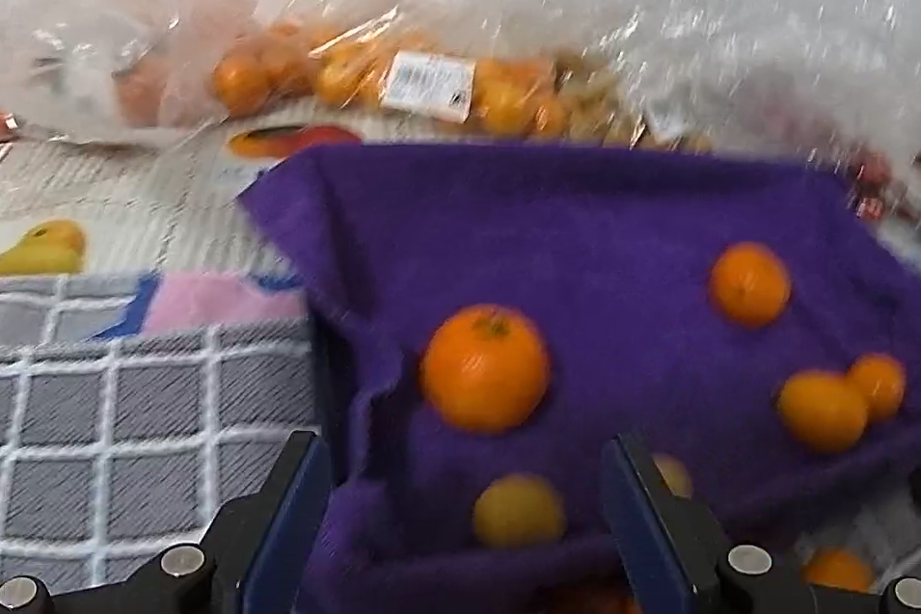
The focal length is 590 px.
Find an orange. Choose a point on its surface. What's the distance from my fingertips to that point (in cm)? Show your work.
Where the fingertips would meet: pixel (465, 449), depth ≈ 13.1 cm
Orange: pixel (483, 365), depth ≈ 19.0 cm
Forward = object depth − fingertip depth = 19.0 − 13.1 = 5.9 cm
Right of the fingertips ≈ 0.6 cm
Down from the fingertips ≈ -1.2 cm
Distance = √(forward² + right² + down²) = √(5.9² + 0.6² + (-1.2)²) = 6.1 cm
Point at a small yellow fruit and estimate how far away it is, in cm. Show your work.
Position in the image: (521, 509)
Opposite edges: (471, 516), (562, 504)
Apparent size = √((562 − 471)² + (516 − 504)²) = 92 px
Real size ≈ 2.8 cm
Depth = focal length × real size / apparent size = 590 × 2.8 / 92 = 18.0 cm
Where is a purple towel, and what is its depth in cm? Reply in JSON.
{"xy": [601, 244], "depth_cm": 29.9}
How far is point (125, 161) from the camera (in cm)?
29.7
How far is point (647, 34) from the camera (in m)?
0.359
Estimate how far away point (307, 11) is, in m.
0.364
